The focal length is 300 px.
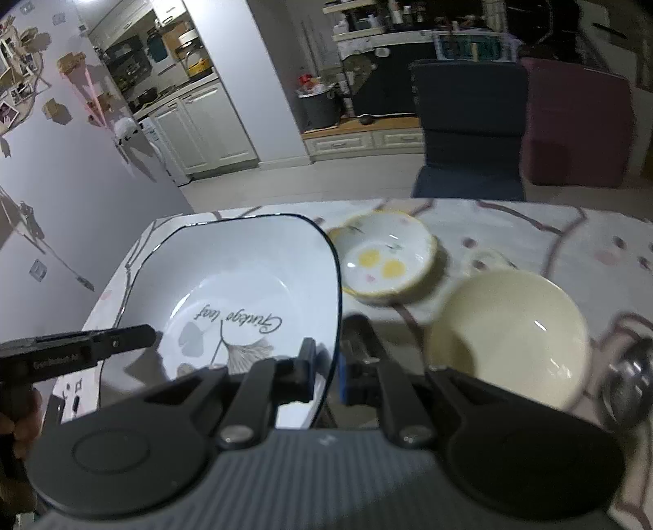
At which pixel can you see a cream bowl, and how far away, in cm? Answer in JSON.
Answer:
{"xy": [506, 334], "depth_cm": 32.6}

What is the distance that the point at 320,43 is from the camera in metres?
1.787

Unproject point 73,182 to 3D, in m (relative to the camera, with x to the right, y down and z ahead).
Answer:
(-0.845, -0.315, 0.718)

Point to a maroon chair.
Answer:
(579, 122)

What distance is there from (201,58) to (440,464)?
2.590 m

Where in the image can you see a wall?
[61, 162]

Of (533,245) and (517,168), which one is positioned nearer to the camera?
(533,245)

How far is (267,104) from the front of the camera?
1877 millimetres

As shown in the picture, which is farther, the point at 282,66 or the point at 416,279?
the point at 282,66

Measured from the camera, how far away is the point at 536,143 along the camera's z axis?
1.258 m

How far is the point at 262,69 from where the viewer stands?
164.7 centimetres

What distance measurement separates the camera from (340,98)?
1.916 meters

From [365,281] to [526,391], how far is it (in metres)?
0.267

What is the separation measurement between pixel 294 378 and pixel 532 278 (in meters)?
0.335

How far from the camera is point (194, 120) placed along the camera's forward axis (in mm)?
2121

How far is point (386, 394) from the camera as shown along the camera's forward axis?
0.074 meters

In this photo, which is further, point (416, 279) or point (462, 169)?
point (462, 169)

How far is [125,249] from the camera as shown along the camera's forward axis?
3.162 feet

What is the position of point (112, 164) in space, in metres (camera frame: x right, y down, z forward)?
(-0.782, -0.413, 0.855)

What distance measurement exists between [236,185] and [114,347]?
2.411 metres

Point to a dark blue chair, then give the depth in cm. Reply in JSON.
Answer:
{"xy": [469, 122], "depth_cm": 86.0}
